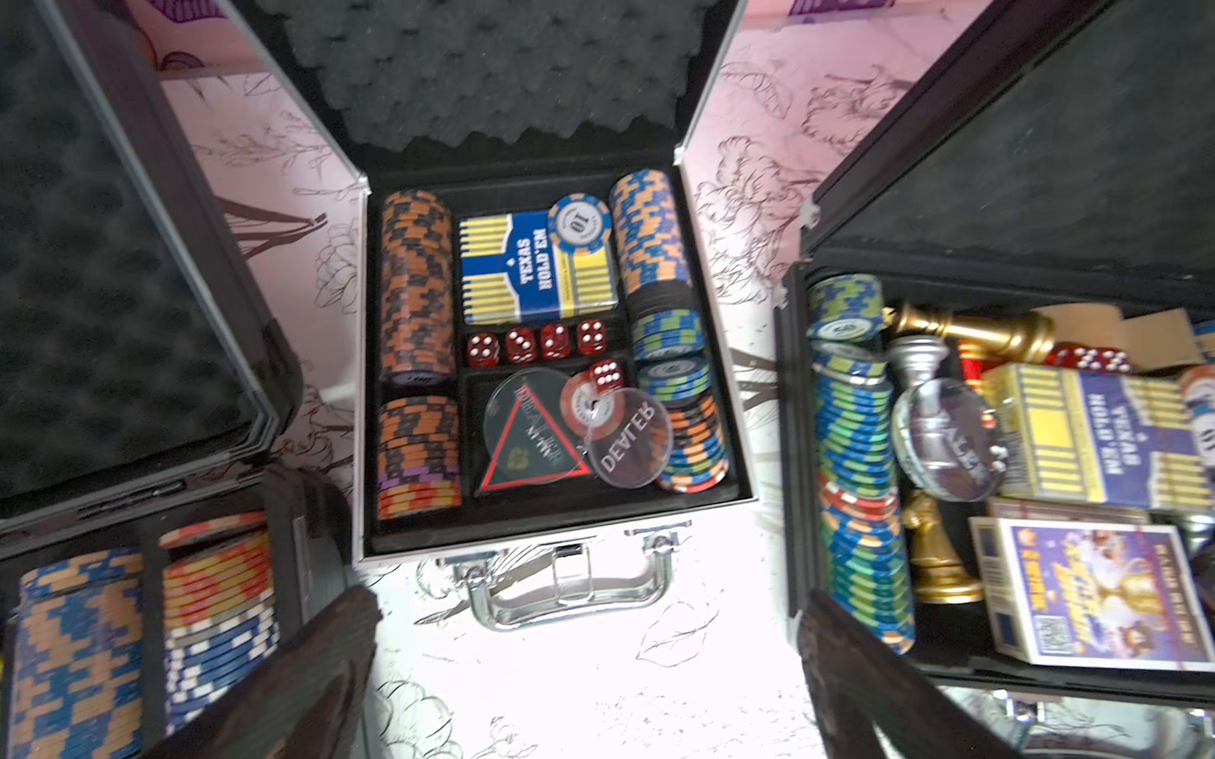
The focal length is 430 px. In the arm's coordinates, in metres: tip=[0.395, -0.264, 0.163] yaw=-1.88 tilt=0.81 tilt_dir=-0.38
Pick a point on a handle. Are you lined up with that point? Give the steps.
Handle: pixel (564, 592)
Going straight down, the gripper lands at: (569, 564)
Error right in the picture ≈ -0.002 m
Error up in the picture ≈ -0.013 m
Picture right, in the arm's axes = (cos(yaw), sin(yaw)) = (cos(-1.88), sin(-1.88)) = (-0.304, -0.953)
Picture up, in the arm's axes = (-sin(yaw), cos(yaw)) = (0.953, -0.304)
Move = error right · picture right + error up · picture up = -0.002 · (-0.304, -0.953) + (-0.013) · (0.953, -0.304) = (-0.012, 0.006) m
Target = tip + move = (0.395, -0.264) + (-0.012, 0.006) = (0.383, -0.258) m
Length of the move = √((-0.012)² + 0.006²) = 0.013 m
Lined up (within 0.02 m)? 0.013 < 0.02, so yes
